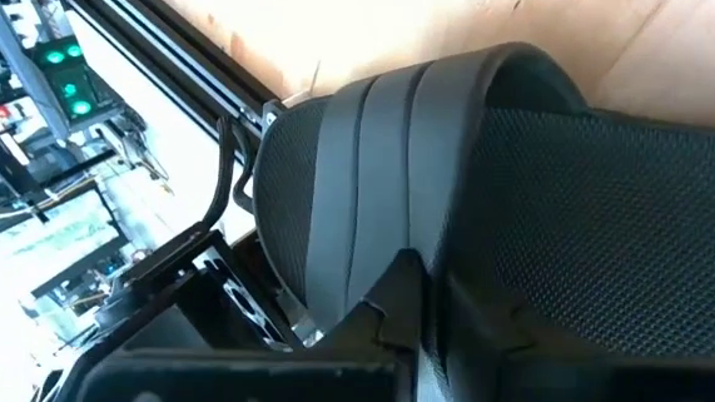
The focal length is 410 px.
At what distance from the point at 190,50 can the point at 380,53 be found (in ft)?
0.502

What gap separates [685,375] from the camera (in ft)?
0.108

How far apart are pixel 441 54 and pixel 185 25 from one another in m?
0.185

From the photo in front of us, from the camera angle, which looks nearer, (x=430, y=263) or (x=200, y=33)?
(x=430, y=263)

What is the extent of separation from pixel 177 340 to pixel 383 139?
10.7 cm

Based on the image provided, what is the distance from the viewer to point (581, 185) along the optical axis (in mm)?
124

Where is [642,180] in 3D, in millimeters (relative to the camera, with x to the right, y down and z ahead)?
(85, -6, 116)

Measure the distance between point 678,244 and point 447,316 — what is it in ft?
0.259

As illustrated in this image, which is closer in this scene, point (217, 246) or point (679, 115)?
point (679, 115)

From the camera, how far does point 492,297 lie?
0.072 meters

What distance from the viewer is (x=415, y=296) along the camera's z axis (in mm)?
74

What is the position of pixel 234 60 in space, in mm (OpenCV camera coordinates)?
(-74, -85, 248)

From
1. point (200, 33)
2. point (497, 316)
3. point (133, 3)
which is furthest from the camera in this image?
point (133, 3)

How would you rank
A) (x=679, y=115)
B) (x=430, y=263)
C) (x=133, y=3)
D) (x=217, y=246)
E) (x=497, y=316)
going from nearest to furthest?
(x=497, y=316)
(x=430, y=263)
(x=679, y=115)
(x=217, y=246)
(x=133, y=3)

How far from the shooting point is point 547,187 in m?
0.128

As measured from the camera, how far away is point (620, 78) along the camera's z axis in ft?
0.390

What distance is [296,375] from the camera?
35 mm

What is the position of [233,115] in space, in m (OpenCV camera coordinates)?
(-0.079, -0.054, 0.261)

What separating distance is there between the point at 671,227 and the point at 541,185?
0.037 meters

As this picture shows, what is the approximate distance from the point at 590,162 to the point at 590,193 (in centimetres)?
1.0

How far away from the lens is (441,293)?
83 millimetres

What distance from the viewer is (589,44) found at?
119mm
